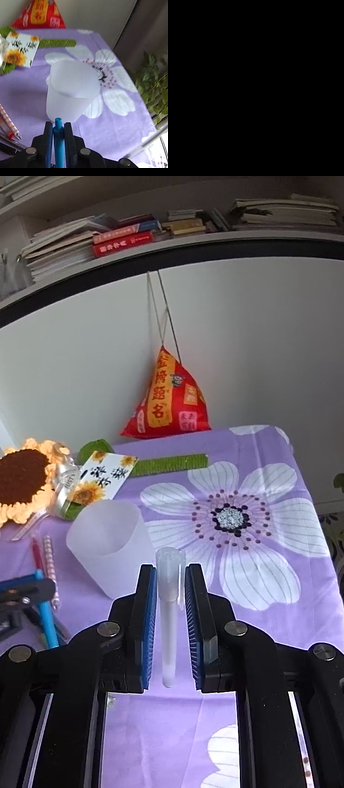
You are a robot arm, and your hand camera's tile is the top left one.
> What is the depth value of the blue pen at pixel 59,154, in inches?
That's 4.5 inches.
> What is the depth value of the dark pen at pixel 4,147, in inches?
That's 6.3 inches.
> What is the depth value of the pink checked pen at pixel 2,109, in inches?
That's 7.7 inches.
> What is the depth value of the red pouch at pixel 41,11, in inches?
That's 15.7 inches.
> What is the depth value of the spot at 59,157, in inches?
That's 4.6 inches.
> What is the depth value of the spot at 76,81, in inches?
That's 7.9 inches.
